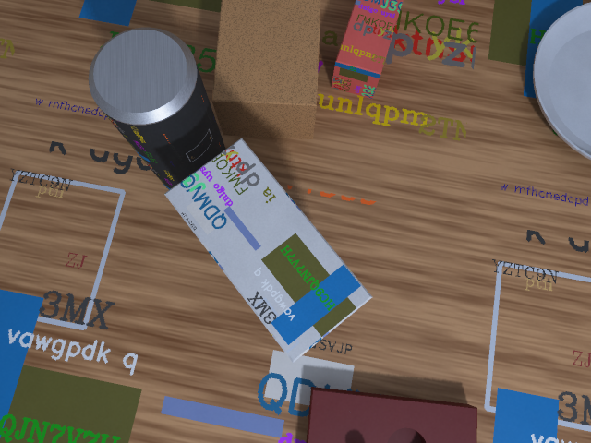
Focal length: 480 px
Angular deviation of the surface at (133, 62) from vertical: 90°
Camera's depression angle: 77°
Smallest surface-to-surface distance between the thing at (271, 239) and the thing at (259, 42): 5.6 centimetres
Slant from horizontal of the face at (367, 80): 90°
